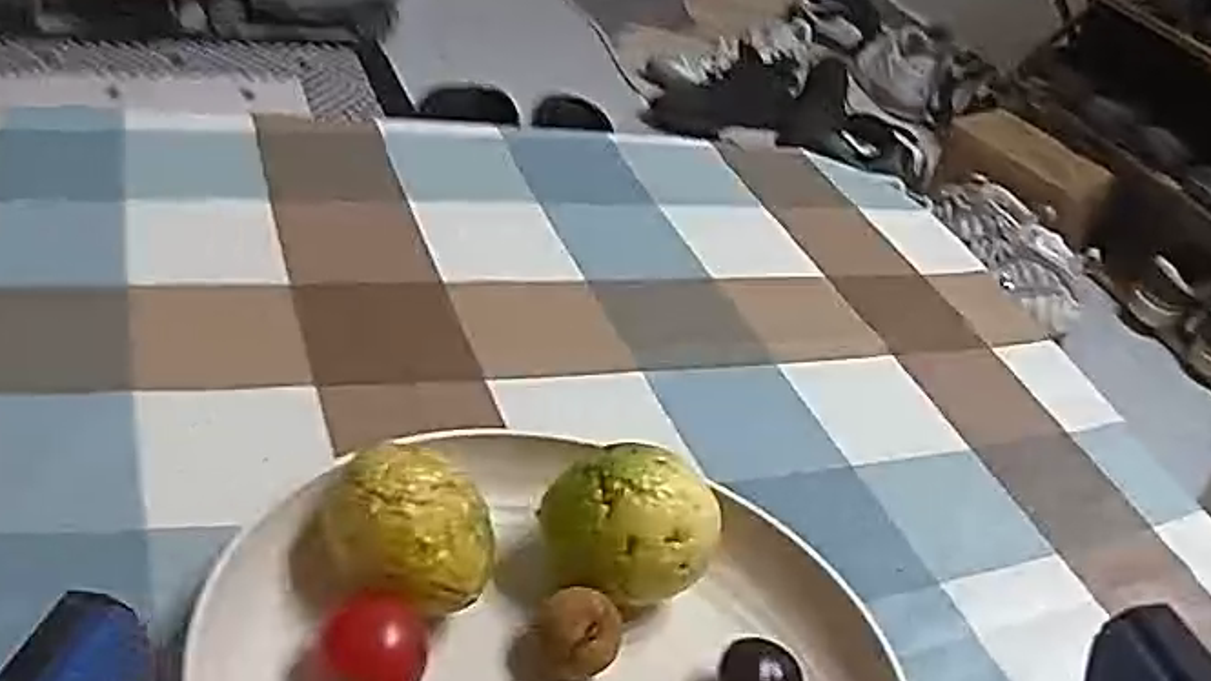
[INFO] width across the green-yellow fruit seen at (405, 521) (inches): 2
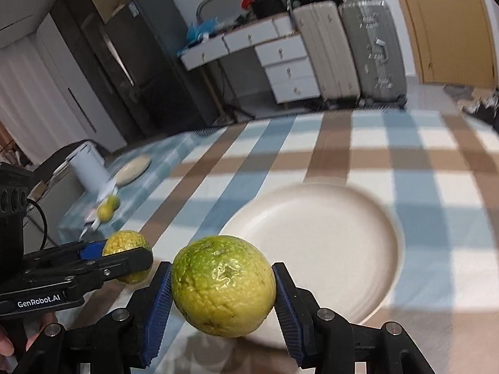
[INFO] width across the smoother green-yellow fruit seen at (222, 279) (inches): 2
